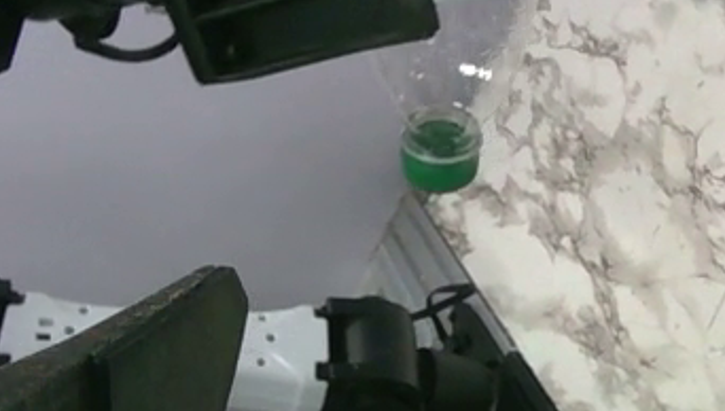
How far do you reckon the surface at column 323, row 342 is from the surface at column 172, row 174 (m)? Around 0.317 m.
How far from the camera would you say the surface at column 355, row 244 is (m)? Around 0.965 m.
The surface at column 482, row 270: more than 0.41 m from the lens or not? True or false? True.
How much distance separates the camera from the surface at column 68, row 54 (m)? Around 0.819 m.
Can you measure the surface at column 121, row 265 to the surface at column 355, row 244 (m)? Around 0.219 m.
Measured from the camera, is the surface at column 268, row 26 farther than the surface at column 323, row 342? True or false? False.
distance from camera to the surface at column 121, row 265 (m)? Around 0.917 m.
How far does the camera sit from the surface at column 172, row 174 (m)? Around 0.887 m.
